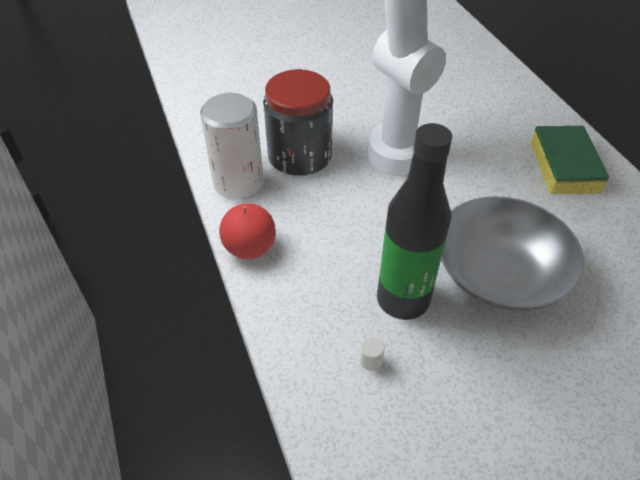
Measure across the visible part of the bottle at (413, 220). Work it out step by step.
Actual size ≈ 5.7 cm
Opposite edges: (387, 214), (448, 228)
Size in the image = sqrt((448 - 387)^2 + (228 - 214)^2) = 63 px
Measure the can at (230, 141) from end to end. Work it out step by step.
Actual size ≈ 13.1 cm
Opposite edges: (226, 93), (236, 198)
Size in the image = sqrt((236 - 226)^2 + (198 - 93)^2) = 105 px
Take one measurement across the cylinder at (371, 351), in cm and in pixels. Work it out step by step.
Actual size ≈ 3.2 cm
Opposite edges: (369, 369), (374, 337)
Size in the image = sqrt((374 - 369)^2 + (369 - 337)^2) = 32 px
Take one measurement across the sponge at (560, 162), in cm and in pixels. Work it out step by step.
Actual size ≈ 7.6 cm
Opposite edges: (541, 170), (595, 149)
Size in the image = sqrt((595 - 541)^2 + (170 - 149)^2) = 58 px
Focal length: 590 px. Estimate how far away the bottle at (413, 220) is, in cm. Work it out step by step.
Distance from the camera = focal length * actual size / size in the image = 590 * 5.7 / 63 = 53.4 cm
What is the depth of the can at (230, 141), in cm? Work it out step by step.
Distance from the camera = focal length * actual size / size in the image = 590 * 13.1 / 105 = 73.6 cm
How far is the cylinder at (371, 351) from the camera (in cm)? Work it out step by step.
Distance from the camera = focal length * actual size / size in the image = 590 * 3.2 / 32 = 59.0 cm
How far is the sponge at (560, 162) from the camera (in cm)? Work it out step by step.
Distance from the camera = focal length * actual size / size in the image = 590 * 7.6 / 58 = 77.3 cm
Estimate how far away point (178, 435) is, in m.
1.525
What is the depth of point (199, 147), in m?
0.828
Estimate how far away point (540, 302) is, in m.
0.635
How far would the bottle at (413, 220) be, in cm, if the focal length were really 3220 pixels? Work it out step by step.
Distance from the camera = focal length * actual size / size in the image = 3220 * 5.7 / 63 = 291.3 cm
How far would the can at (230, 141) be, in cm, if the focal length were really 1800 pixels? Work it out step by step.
Distance from the camera = focal length * actual size / size in the image = 1800 * 13.1 / 105 = 224.6 cm
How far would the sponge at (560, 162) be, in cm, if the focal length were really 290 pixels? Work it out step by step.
Distance from the camera = focal length * actual size / size in the image = 290 * 7.6 / 58 = 38.0 cm
